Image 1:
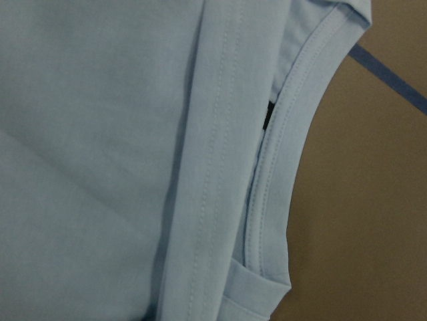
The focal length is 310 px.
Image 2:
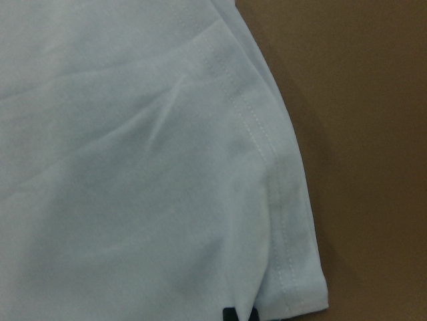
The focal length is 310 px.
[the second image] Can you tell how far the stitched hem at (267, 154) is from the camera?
about 16.7cm
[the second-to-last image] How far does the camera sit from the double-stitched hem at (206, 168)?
about 15.2cm
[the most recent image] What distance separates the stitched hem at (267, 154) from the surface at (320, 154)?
about 3.0cm
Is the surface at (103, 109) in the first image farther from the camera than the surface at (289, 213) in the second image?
no
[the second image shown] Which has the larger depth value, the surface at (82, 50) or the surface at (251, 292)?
the surface at (82, 50)
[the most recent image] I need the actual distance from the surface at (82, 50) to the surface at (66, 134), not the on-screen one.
about 5.0cm
